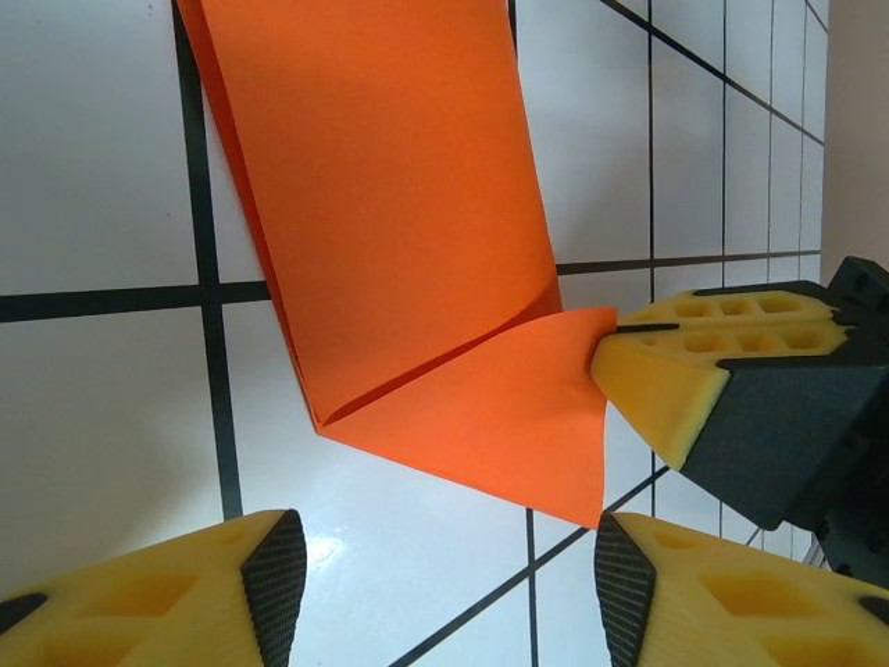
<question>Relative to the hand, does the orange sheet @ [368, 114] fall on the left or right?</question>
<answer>Left, that's it.</answer>
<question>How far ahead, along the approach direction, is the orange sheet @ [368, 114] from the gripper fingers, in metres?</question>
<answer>About 0.069 metres along the axis.</answer>
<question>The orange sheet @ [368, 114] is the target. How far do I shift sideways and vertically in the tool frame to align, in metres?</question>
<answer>It's 0.019 metres left and 0.062 metres up.</answer>
